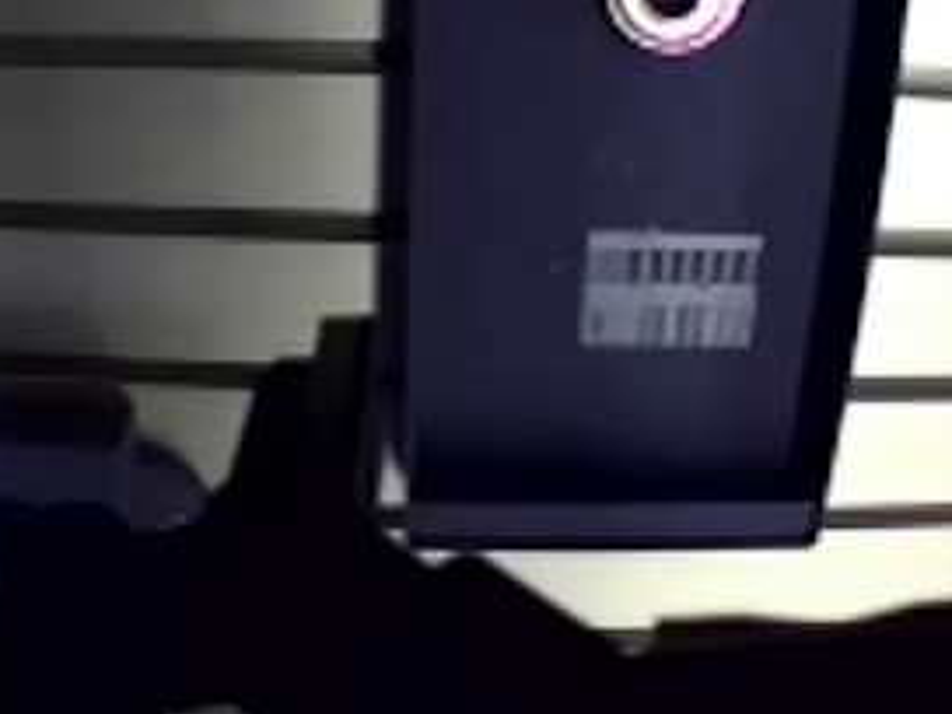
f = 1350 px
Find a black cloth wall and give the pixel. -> can't see any black cloth wall
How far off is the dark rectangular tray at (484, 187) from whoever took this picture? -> around 0.37 m
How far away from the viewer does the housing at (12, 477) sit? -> around 0.38 m
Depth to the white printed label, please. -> around 0.38 m
